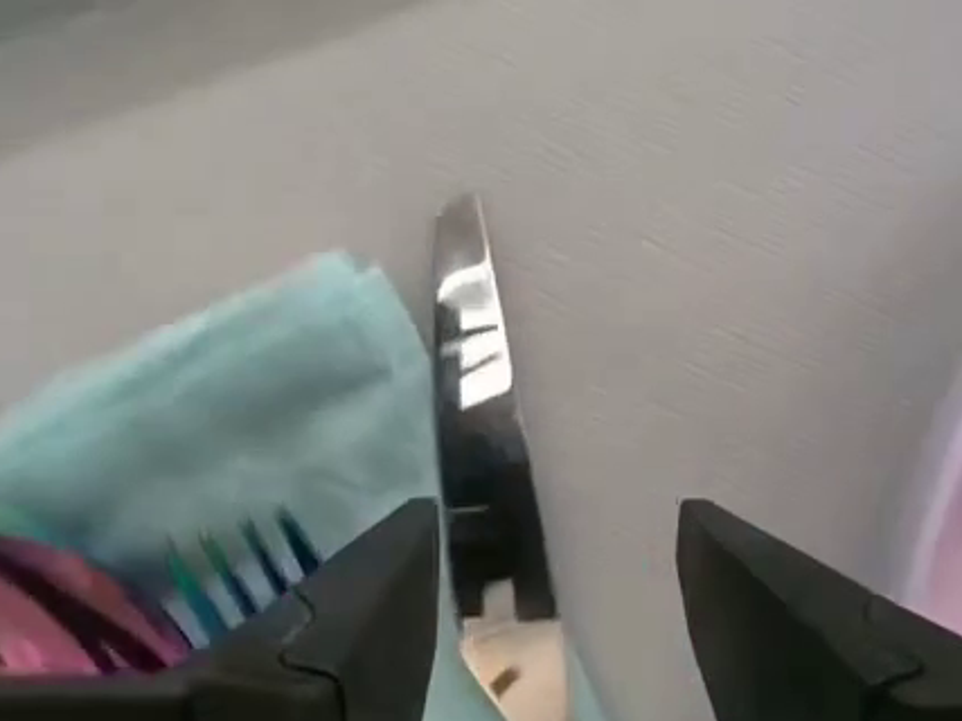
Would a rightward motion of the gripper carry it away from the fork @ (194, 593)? yes
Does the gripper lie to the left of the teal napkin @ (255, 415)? no
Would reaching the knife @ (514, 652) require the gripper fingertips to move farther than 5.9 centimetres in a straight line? no
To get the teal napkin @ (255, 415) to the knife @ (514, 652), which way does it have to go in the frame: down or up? down
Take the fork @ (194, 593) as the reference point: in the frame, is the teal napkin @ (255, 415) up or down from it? up
